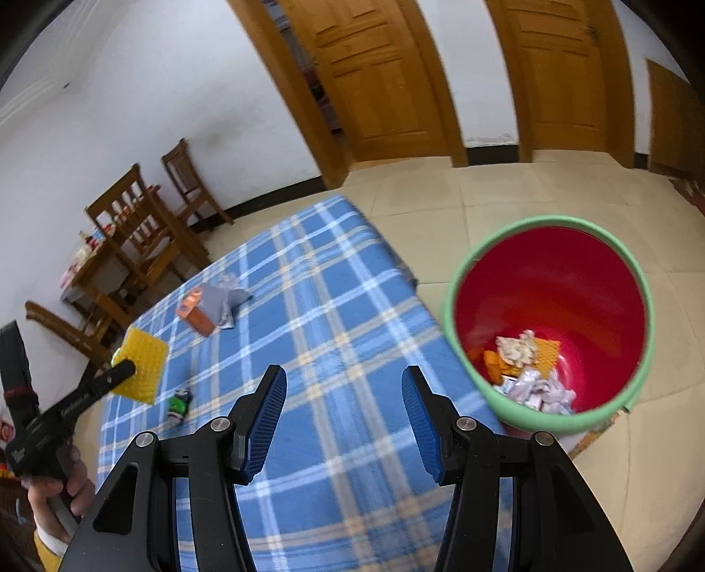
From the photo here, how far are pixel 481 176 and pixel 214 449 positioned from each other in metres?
1.670

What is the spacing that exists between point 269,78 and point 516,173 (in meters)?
1.597

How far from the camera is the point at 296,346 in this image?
10.18 inches

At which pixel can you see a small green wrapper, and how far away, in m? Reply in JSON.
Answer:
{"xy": [179, 403], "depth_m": 0.253}

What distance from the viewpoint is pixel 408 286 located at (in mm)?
255

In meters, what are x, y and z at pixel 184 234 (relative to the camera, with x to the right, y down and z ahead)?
(-1.042, -0.428, 1.498)

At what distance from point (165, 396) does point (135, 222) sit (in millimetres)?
1302

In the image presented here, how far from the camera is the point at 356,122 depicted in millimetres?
1721

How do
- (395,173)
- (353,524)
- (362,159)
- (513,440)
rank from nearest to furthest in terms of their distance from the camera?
1. (513,440)
2. (353,524)
3. (395,173)
4. (362,159)

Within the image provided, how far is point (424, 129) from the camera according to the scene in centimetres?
152.8

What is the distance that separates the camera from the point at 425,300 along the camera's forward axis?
933mm

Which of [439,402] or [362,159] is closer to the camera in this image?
[439,402]

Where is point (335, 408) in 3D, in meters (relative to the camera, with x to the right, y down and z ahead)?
(-0.009, 0.084, 0.201)

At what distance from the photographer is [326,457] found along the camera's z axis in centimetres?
17.6

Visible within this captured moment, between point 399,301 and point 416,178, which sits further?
point 416,178

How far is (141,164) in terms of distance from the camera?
1830 millimetres

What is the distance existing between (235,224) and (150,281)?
114.1cm

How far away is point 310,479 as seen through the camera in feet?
0.549
